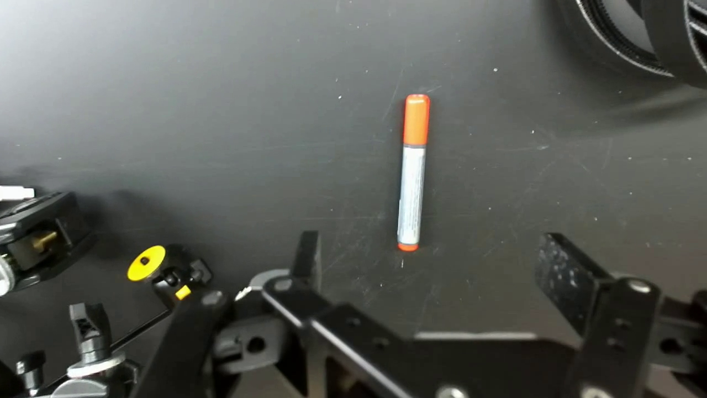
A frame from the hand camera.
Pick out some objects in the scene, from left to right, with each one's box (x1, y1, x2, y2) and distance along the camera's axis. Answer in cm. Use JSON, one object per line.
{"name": "black metal clamp", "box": [0, 192, 96, 296], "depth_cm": 27.9}
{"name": "black metal clamp", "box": [14, 303, 140, 398], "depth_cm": 28.2}
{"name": "yellow round knob", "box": [127, 245, 166, 281], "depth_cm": 32.7}
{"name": "orange and white marker", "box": [397, 95, 430, 252], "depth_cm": 30.7}

